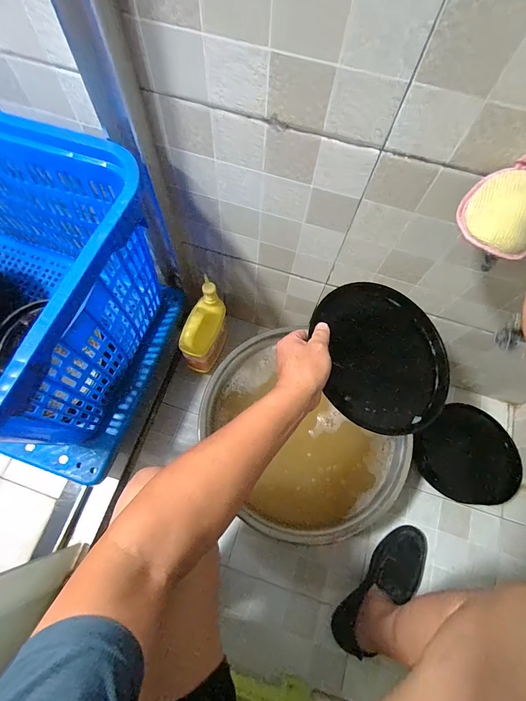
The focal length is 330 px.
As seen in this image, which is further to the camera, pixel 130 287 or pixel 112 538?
pixel 130 287

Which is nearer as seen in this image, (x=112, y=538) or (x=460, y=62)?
(x=112, y=538)

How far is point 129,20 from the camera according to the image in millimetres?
374

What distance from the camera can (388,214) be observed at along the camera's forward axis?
50.3 cm

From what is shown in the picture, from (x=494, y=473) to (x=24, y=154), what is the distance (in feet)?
4.200

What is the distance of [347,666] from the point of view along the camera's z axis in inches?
27.12

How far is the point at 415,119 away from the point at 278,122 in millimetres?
160

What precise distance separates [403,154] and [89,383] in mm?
571

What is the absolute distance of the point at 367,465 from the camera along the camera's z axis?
0.731 metres

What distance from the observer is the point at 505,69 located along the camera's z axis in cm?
31.9

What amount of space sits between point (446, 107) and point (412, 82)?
4.4cm

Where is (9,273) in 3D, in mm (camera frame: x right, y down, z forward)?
(-616, -187, 794)

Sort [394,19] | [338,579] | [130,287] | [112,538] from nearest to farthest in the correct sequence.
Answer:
[112,538]
[394,19]
[130,287]
[338,579]

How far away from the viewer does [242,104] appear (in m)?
0.419

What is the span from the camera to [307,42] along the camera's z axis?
1.131 ft

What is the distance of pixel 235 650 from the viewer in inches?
26.94

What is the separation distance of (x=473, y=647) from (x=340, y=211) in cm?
56.5

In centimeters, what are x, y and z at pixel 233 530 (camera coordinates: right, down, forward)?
(-7.0, 42.2, 77.4)

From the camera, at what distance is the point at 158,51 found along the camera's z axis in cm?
39.2

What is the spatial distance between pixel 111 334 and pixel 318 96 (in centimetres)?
45.0

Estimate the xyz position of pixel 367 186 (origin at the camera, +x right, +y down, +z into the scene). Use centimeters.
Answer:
(14.4, -22.6, 46.8)

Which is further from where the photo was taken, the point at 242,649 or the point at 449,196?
the point at 242,649

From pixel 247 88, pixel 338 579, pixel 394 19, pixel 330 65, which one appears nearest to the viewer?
pixel 394 19
